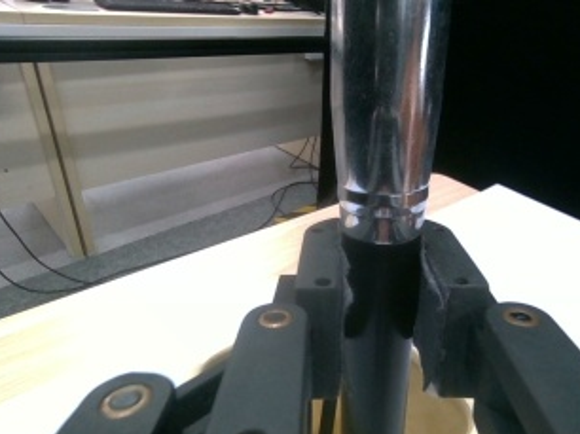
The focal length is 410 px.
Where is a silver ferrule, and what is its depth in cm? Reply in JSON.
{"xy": [387, 33], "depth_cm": 6.9}
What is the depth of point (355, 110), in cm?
7.6
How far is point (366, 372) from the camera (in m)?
0.094
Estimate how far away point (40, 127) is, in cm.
109.4
